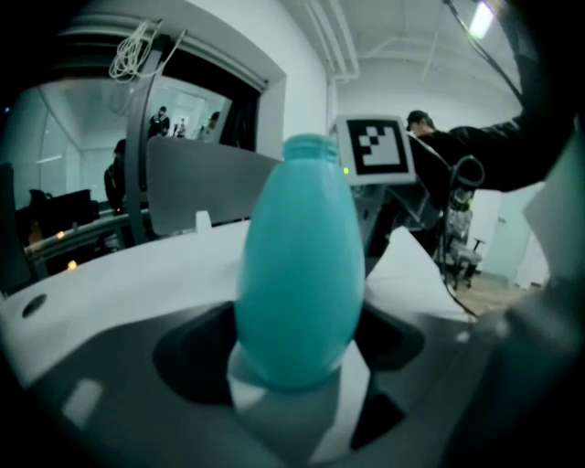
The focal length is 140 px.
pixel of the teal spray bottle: column 297, row 266
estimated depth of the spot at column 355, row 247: 68mm
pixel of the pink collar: can't see any pink collar
